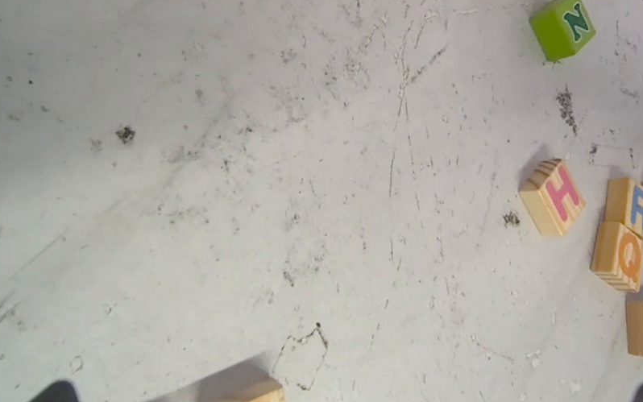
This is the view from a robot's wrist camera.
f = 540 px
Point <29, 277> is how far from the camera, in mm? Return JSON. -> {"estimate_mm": 191}
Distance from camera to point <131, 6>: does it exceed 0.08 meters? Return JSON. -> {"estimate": true}
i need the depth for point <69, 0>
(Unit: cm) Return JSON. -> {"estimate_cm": 19.5}
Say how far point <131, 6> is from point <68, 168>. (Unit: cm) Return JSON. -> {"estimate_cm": 6.1}
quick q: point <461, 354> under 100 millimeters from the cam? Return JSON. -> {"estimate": false}
